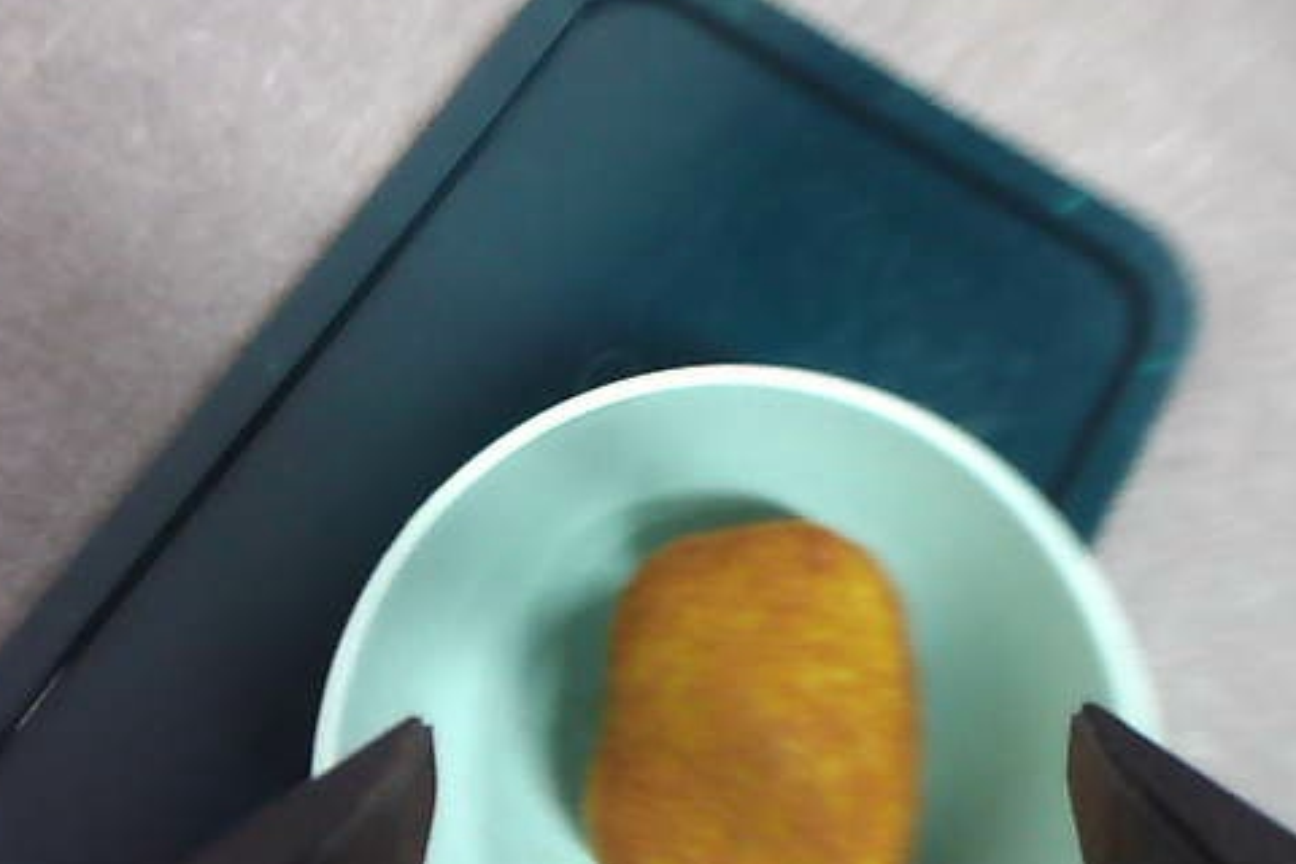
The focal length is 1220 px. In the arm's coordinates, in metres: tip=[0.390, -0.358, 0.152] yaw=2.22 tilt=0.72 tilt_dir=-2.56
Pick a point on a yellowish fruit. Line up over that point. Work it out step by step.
Yellowish fruit: pixel (754, 735)
Going straight down, the gripper lands at: (742, 805)
Error right in the image: about 0.001 m
Error up in the image: about 0.010 m
Image right, in the arm's axes = (cos(yaw), sin(yaw)) = (cos(2.22), sin(2.22)) = (-0.605, 0.797)
Image up, in the arm's axes = (-sin(yaw), cos(yaw)) = (-0.797, -0.605)
Move = error right * image right + error up * image up = 0.001 * (-0.605, 0.797) + 0.010 * (-0.797, -0.605) = (-0.009, -0.005) m
New position = tip + move = (0.390, -0.358) + (-0.009, -0.005) = (0.381, -0.363) m
Distance to move = sqrt((-0.009)^2 + (-0.005)^2) = 0.010 m
Lined up before the move (within 0.02 m)? 0.010 < 0.02, so yes
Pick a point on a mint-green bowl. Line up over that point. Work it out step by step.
Mint-green bowl: pixel (457, 695)
Going straight down, the gripper lands at: (742, 805)
Error right in the image: about -0.048 m
Error up in the image: about 0.020 m
Image right, in the arm's axes = (cos(yaw), sin(yaw)) = (cos(2.22), sin(2.22)) = (-0.605, 0.797)
Image up, in the arm's axes = (-sin(yaw), cos(yaw)) = (-0.797, -0.605)
Move = error right * image right + error up * image up = -0.048 * (-0.605, 0.797) + 0.020 * (-0.797, -0.605) = (0.013, -0.050) m
New position = tip + move = (0.390, -0.358) + (0.013, -0.050) = (0.403, -0.408) m
Distance to move = sqrt(0.013^2 + (-0.050)^2) = 0.052 m
Lined up before the move (within 0.02 m)? 0.052 >= 0.02, so no
